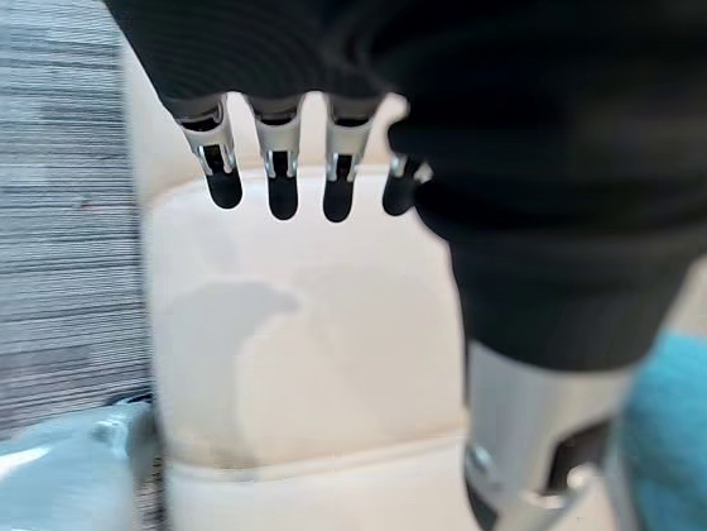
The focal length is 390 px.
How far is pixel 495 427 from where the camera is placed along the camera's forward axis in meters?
0.072

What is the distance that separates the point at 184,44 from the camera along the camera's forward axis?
7.7 centimetres

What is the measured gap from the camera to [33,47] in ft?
2.259

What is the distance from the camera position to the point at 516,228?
58 mm

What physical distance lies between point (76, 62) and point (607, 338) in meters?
0.912

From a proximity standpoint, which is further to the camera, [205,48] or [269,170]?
[269,170]

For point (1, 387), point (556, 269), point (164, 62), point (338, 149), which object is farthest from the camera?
point (1, 387)

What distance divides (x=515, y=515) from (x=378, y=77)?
3.31 inches

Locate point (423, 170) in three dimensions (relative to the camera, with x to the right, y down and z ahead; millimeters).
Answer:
(22, -31, 129)

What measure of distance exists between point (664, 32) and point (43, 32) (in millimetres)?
958

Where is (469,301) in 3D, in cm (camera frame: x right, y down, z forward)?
(2.0, 0.6, 6.9)

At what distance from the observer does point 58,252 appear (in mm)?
632

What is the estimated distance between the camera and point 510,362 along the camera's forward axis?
67 mm

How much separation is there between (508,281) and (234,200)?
0.146 meters

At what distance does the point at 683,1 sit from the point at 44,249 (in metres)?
0.790

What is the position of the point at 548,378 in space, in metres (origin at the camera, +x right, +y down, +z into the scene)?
(0.032, 0.019, 0.065)

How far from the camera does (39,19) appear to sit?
69.9 cm

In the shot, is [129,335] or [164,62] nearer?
[164,62]

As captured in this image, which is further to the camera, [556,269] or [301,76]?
[301,76]

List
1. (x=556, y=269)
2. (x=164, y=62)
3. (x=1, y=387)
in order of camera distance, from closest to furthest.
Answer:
(x=556, y=269) < (x=164, y=62) < (x=1, y=387)

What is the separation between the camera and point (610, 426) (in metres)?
0.069

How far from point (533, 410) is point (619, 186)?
0.038 meters

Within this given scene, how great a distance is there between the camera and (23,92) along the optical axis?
67.0cm
